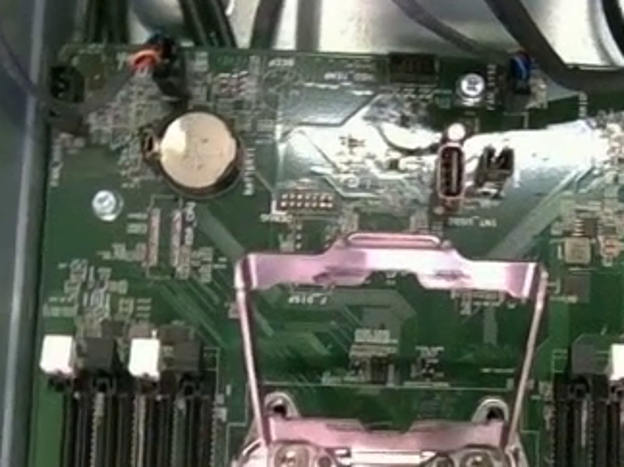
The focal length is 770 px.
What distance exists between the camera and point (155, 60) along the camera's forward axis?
0.647 feet

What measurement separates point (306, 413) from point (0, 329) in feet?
0.251

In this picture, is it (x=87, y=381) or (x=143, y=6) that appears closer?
(x=87, y=381)

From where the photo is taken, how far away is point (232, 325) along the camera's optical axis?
20.1cm

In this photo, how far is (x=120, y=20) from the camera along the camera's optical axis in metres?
0.237

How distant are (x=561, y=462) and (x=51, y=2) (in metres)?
0.181

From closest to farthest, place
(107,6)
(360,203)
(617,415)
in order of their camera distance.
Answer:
(617,415), (360,203), (107,6)

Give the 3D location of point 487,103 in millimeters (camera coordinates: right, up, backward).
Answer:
(48, 35, -208)

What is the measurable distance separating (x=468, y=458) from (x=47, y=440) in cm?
10.6

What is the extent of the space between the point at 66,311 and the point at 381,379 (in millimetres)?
83

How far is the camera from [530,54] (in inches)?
7.17

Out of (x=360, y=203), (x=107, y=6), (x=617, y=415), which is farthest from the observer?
(x=107, y=6)

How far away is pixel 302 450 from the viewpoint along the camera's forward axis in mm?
186

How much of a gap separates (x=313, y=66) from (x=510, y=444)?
0.113 metres

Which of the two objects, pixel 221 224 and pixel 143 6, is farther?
pixel 143 6

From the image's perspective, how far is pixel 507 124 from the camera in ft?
0.678

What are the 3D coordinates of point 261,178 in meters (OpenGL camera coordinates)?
(-0.013, 0.014, -0.209)

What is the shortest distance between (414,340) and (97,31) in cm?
12.6

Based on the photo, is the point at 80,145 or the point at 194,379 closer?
the point at 194,379

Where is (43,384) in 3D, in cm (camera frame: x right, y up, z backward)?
(-6.7, -3.9, -20.0)

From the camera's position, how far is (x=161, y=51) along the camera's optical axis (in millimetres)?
200

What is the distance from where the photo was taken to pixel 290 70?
21.5 centimetres

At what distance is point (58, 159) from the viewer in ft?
0.704
